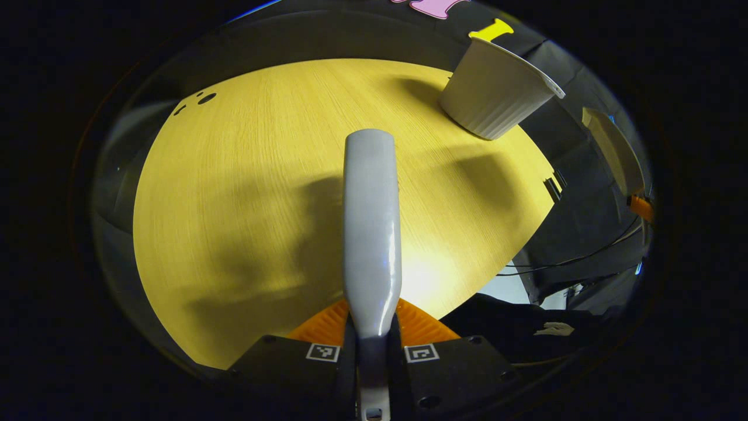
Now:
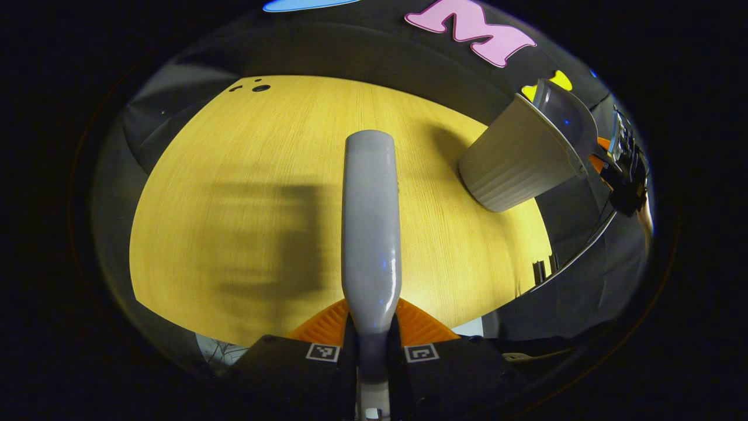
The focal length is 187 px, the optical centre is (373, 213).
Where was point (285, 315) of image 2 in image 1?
hidden
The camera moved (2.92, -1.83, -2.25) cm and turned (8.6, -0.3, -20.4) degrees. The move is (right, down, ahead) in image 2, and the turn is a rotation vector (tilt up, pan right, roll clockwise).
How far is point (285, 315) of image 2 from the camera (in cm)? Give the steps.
In image 1: hidden, so can't triangulate
Depth by eye ≈ 16.5 cm
